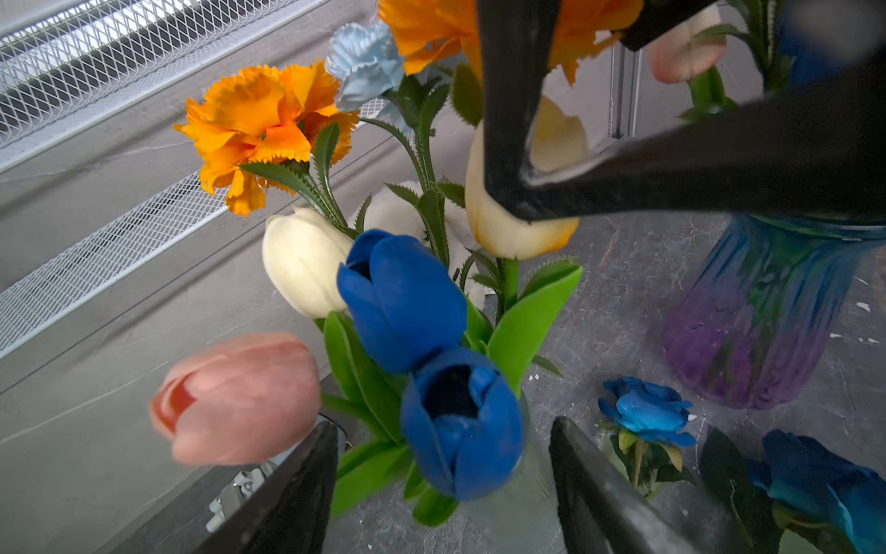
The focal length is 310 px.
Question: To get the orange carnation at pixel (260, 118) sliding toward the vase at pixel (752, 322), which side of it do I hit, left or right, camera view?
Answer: Left

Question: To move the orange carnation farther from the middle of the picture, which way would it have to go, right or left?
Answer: Left

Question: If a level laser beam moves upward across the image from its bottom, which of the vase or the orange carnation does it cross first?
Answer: The vase

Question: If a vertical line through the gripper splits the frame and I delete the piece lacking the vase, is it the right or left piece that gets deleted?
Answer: Left

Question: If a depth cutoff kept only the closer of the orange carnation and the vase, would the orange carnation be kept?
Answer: Yes

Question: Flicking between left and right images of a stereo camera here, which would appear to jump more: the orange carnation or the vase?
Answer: The orange carnation

